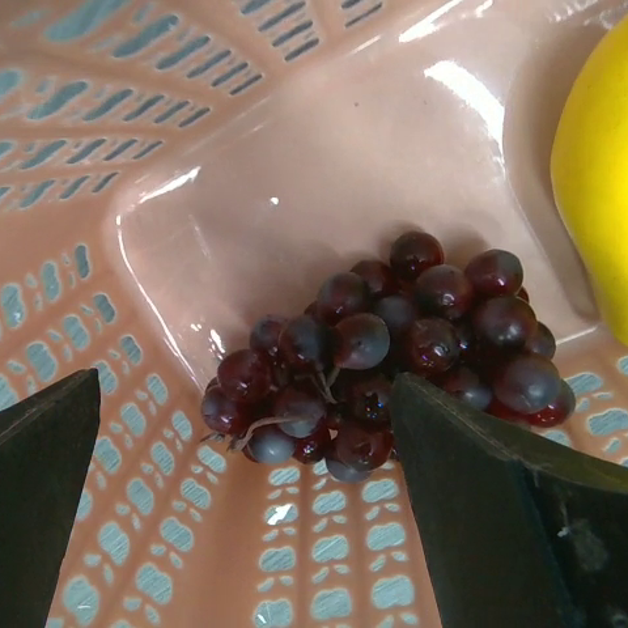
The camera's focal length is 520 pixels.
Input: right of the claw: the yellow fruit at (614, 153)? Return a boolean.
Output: true
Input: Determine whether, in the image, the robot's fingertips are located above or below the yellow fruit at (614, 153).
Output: below
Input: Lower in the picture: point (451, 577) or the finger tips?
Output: point (451, 577)
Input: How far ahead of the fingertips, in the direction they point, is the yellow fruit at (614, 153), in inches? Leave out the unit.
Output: 2.0
